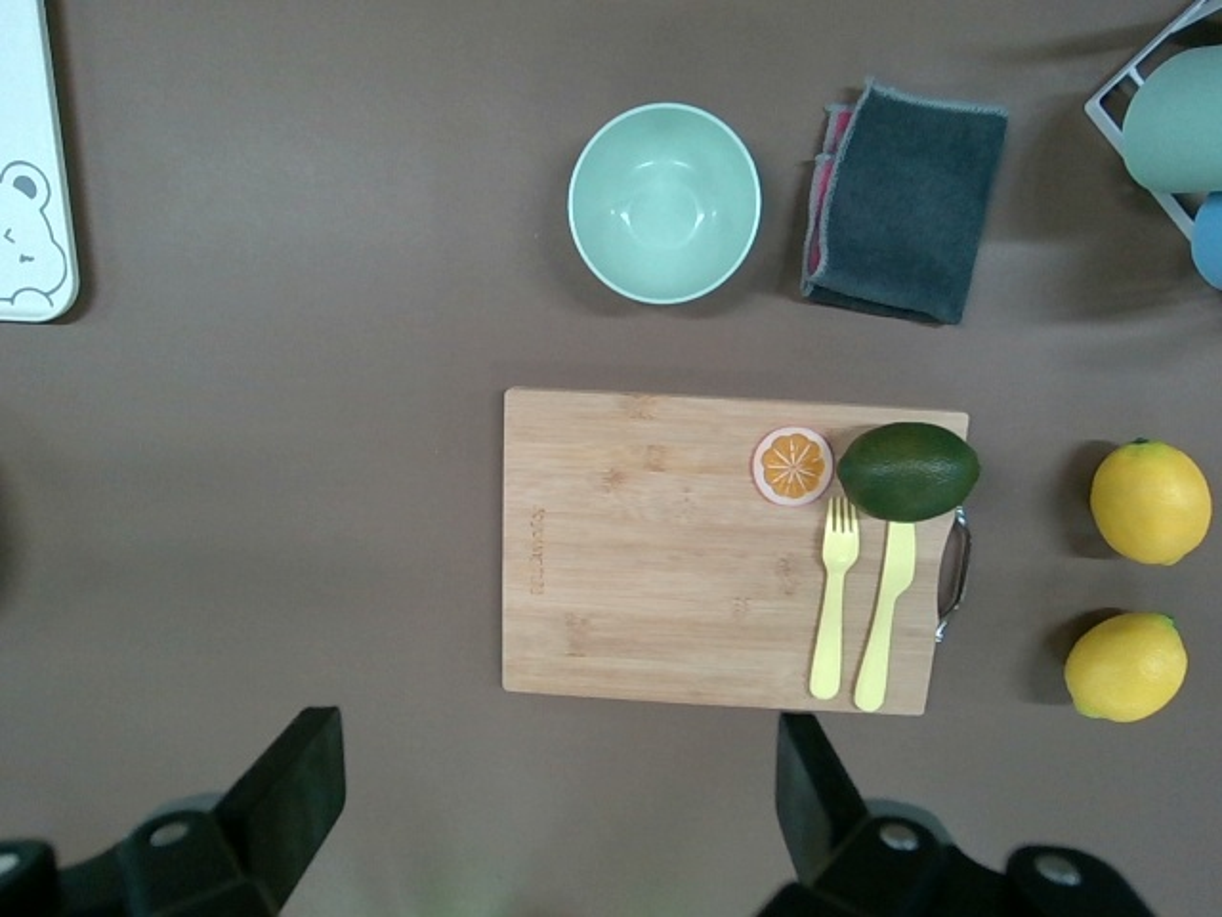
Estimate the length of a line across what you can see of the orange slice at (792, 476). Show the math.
True size ≈ 5.6 cm
Edge pixels: (792, 426), (792, 505)
Size in pixels = 505 - 426 = 79 px
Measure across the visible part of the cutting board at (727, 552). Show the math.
True size ≈ 23.7 cm
Edge pixels: (719, 704), (736, 400)
Size in pixels = sqrt((736 - 719)^2 + (704 - 400)^2) = 304 px
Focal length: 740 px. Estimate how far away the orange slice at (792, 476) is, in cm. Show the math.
Depth = focal length * true size / size in pixels = 740 * 5.6 / 79 = 52.5 cm
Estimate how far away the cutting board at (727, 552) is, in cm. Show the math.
Depth = focal length * true size / size in pixels = 740 * 23.7 / 304 = 57.7 cm
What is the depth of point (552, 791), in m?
0.607
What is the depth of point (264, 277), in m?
0.534
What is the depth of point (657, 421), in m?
0.528
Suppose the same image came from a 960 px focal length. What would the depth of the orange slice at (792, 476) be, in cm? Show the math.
Depth = focal length * true size / size in pixels = 960 * 5.6 / 79 = 68.1 cm
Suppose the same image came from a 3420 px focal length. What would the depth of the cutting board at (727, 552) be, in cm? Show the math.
Depth = focal length * true size / size in pixels = 3420 * 23.7 / 304 = 266.6 cm
